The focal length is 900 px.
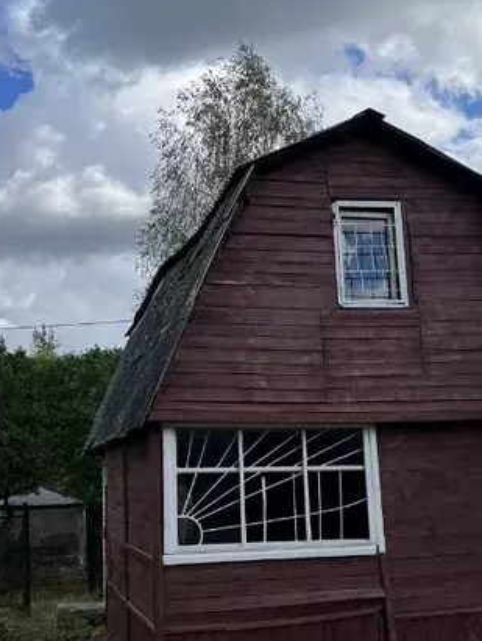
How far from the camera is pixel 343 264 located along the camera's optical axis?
10.1 m

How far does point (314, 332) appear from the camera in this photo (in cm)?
975

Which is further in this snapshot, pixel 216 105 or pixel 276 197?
pixel 216 105

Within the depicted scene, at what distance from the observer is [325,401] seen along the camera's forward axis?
9559 mm

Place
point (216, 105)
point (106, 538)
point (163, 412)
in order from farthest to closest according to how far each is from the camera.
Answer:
point (216, 105) > point (106, 538) > point (163, 412)

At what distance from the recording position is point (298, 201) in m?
10.0

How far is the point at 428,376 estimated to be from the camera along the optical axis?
389 inches

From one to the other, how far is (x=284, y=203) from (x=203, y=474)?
3092 mm

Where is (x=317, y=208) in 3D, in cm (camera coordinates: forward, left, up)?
(1004, -86, 125)

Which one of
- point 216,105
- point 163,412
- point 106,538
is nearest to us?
point 163,412

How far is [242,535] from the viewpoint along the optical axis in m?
9.21

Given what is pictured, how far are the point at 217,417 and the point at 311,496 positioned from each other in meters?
1.39

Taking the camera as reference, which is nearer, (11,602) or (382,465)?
(382,465)

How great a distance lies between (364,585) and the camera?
372 inches

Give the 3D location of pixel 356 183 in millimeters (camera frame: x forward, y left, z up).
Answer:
(10203, -1316, 1561)

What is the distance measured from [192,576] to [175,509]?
0.69m

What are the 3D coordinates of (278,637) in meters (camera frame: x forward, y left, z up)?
(9.09, -0.38, -3.24)

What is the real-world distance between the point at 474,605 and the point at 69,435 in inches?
534

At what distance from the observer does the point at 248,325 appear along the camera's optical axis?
9.58 m

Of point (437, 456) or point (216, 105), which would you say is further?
point (216, 105)

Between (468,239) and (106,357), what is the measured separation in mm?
14977

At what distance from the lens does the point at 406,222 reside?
33.5ft

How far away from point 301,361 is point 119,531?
15.4 feet
